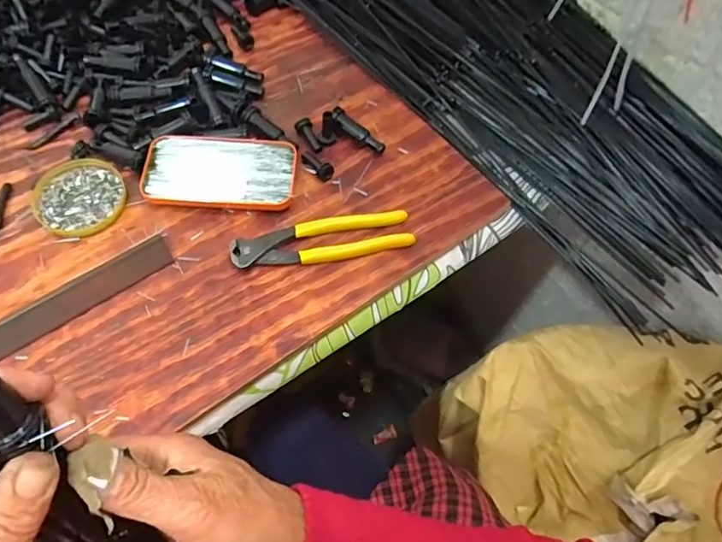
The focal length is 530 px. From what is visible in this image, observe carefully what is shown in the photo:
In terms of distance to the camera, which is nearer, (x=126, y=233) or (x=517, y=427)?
(x=126, y=233)

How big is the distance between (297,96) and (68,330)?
33.6 centimetres

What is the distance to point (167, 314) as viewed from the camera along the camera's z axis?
1.478 feet

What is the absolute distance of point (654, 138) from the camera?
1.873 feet

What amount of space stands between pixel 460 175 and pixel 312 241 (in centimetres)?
17.1

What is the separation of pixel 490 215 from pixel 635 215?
0.146 metres

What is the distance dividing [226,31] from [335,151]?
221 millimetres

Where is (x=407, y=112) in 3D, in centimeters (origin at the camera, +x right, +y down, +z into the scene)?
(5.0, -17.4, 58.8)

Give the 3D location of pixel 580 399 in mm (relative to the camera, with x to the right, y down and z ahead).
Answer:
(272, 160, 681)

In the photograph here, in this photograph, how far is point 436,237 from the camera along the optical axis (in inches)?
20.15

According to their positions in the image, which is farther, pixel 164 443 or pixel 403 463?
pixel 403 463

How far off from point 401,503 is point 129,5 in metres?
0.633

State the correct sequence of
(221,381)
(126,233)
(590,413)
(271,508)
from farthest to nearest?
(590,413) → (126,233) → (221,381) → (271,508)

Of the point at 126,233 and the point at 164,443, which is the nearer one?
the point at 164,443

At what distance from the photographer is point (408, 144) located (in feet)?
1.860

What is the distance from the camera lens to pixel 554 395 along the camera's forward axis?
27.47 inches

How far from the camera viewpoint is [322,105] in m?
0.584

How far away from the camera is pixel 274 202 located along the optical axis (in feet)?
1.635

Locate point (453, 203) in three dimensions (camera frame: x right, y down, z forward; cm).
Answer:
(9.0, -6.6, 53.3)

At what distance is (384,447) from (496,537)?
859 mm

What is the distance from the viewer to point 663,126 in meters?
0.572

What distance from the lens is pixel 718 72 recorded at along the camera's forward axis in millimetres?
547

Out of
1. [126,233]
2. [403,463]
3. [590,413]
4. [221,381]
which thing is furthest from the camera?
[590,413]
